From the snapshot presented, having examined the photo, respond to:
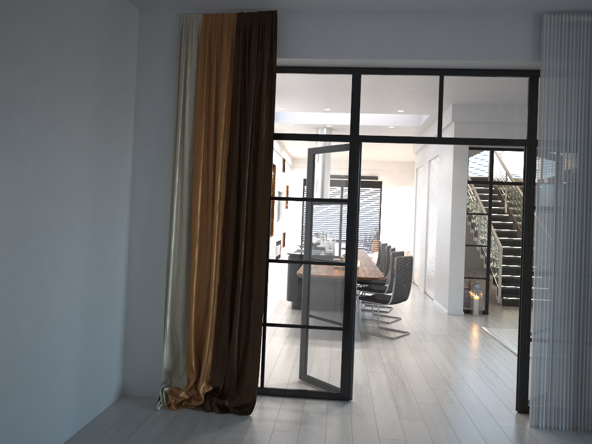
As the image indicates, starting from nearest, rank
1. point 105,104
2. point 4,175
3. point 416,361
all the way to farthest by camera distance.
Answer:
point 4,175 < point 105,104 < point 416,361

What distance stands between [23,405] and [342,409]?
7.34 feet

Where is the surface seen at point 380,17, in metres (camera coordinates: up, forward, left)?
(1.47, 3.95, -0.65)

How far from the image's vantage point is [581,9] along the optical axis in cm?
377

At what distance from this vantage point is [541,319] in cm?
378

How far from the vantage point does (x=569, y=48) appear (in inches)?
149

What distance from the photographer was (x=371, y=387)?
14.7ft

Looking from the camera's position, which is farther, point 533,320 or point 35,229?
point 533,320

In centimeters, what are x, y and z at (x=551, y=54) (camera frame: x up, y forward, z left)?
(114, 379, -189)

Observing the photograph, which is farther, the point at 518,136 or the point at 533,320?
the point at 518,136

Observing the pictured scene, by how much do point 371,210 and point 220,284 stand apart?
13.2 metres

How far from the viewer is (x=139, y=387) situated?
406 centimetres

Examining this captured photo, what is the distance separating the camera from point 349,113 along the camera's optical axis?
4177 millimetres

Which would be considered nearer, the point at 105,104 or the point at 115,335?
the point at 105,104

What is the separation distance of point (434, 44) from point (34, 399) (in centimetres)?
358

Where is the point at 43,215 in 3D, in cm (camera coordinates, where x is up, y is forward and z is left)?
(-4, 290, 143)

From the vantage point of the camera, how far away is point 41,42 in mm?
2820

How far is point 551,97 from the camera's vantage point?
3.80 metres

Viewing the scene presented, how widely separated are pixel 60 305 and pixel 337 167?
2261 mm

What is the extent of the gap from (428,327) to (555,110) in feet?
13.4

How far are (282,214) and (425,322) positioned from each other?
4.10 meters

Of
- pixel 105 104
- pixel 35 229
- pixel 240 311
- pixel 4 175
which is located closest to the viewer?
pixel 4 175

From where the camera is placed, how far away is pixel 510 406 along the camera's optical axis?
416 centimetres
